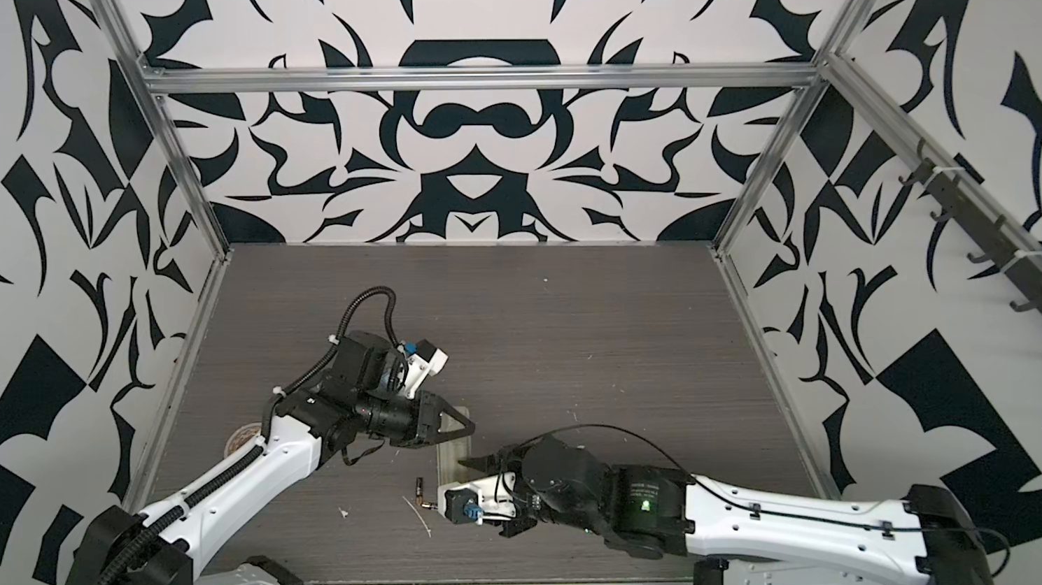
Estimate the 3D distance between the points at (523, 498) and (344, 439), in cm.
21.6
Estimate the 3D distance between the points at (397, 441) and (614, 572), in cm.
39.2
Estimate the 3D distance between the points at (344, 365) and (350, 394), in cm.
3.6
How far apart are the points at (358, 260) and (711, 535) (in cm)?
91.9
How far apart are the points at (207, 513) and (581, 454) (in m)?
0.345
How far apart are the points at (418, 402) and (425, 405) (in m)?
0.012
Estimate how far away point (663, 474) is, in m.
0.539
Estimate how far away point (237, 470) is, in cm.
49.3
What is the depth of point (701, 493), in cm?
51.3
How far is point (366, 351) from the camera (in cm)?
63.9
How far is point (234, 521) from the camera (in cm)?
48.6
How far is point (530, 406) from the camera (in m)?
0.973
